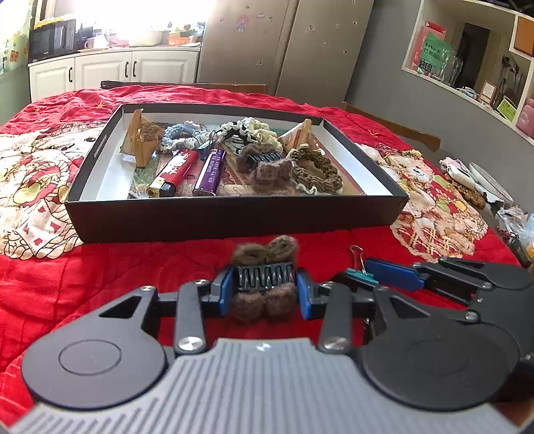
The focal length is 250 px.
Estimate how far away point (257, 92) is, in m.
0.60
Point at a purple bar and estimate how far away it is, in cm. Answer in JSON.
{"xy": [208, 181], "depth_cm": 21.8}
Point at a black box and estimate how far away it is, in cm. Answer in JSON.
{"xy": [102, 216], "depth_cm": 14.6}
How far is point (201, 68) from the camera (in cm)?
113.8
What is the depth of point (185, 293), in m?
0.09
